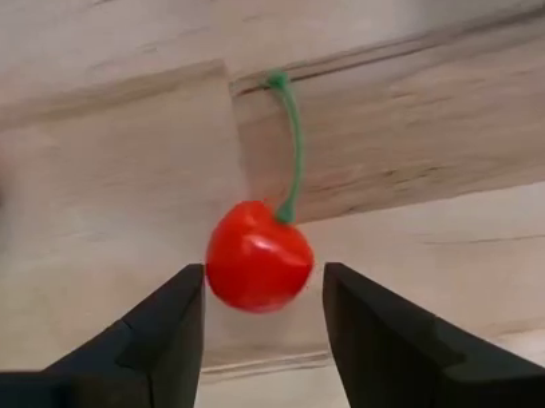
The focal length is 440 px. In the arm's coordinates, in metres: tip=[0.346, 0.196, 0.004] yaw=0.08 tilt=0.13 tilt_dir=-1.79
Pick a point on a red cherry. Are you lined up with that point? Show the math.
Red cherry: pixel (261, 253)
Where the gripper would land: (271, 280)
Offset right in the image ~ -0.003 m
Offset up in the image ~ 0.011 m
Image right, in the arm's axes = (cos(yaw), sin(yaw)) = (cos(0.08), sin(0.08)) = (0.997, 0.080)
Image up, in the arm's axes = (-sin(yaw), cos(yaw)) = (-0.080, 0.997)
Move = offset right * image right + offset up * image up = -0.003 * (0.997, 0.080) + 0.011 * (-0.080, 0.997) = (-0.004, 0.011) m
Goal = tip + move = (0.346, 0.196) + (-0.004, 0.011) = (0.342, 0.207) m
Length of the move = sqrt((-0.004)**2 + 0.011**2) = 0.012 m
Lined up (within 0.02 m)? 0.012 < 0.02, so yes
